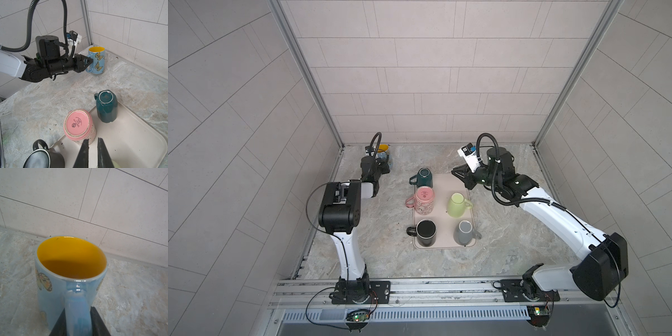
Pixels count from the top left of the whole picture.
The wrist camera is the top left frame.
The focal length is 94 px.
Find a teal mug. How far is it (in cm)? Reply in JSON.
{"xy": [106, 107], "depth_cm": 30.0}
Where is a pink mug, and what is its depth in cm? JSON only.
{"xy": [79, 127], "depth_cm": 26.6}
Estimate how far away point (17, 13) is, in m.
0.47
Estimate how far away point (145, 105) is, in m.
0.39
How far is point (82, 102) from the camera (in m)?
0.45
